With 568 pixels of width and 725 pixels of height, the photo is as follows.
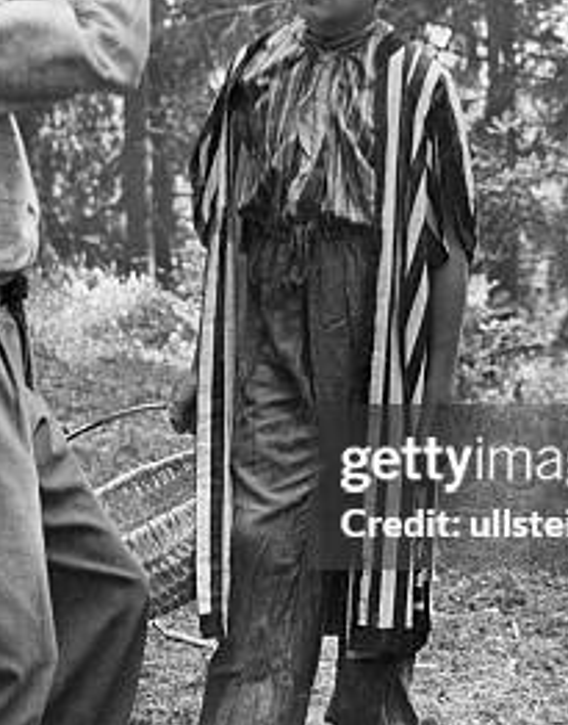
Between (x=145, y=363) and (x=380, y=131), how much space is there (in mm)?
4851

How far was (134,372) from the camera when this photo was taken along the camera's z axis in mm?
8558

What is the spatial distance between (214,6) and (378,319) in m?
7.07

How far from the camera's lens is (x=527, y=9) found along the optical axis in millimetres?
10394

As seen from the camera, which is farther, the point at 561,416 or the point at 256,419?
the point at 561,416

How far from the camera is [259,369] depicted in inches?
159

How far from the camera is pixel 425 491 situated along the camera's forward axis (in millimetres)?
4050

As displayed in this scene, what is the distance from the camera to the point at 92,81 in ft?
10.2

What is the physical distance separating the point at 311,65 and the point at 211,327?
57 centimetres

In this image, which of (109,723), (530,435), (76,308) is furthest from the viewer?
(76,308)

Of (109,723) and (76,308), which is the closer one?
(109,723)

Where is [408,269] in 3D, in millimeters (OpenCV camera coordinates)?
(246, -183, 3948)

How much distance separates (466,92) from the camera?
33.3ft

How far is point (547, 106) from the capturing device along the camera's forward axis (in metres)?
10.4

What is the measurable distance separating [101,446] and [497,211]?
281 cm

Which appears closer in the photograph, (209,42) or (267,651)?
(267,651)

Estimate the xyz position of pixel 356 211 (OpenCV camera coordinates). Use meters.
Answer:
(0.14, -0.30, 3.92)

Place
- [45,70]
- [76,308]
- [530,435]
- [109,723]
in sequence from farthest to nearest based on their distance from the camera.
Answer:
[76,308], [530,435], [109,723], [45,70]

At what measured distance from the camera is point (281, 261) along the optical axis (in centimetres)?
399

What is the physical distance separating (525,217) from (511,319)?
0.85m

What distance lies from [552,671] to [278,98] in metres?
2.20

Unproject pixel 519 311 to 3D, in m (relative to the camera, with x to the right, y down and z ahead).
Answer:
(1.08, -0.24, 9.21)

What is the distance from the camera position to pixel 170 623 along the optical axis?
5.80 metres
